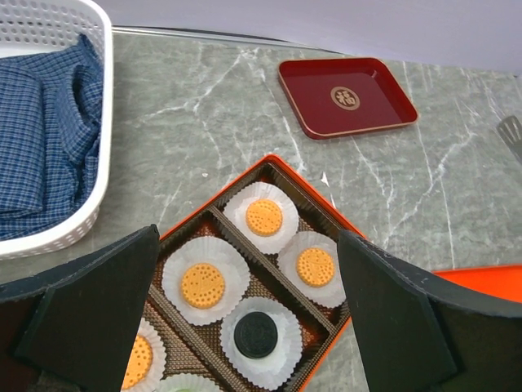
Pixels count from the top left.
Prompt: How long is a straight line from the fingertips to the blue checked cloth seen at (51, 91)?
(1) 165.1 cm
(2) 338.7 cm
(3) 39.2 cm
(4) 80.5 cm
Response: 3

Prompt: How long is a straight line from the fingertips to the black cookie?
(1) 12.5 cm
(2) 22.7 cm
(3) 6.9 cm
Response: 2

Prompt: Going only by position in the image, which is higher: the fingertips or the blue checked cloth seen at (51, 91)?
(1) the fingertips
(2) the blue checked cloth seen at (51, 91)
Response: 2

